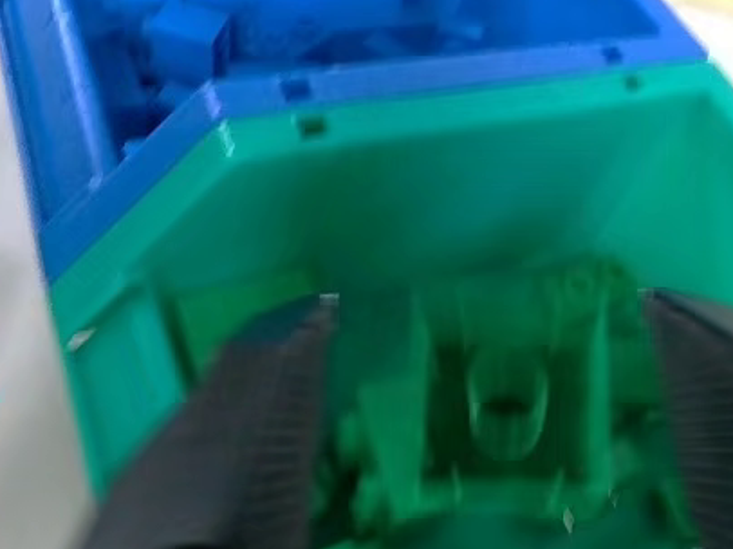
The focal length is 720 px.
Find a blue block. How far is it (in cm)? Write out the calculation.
Pixel: (188, 37)
Endpoints: (148, 43), (230, 43)
Size in pixels = 230 - 148 = 82 px
Real size ~ 2.4 cm
Depth = focal length * real size / size in pixels = 720 * 2.4 / 82 = 21.1 cm
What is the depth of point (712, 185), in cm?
20.5
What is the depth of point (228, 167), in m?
0.134
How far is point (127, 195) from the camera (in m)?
0.144
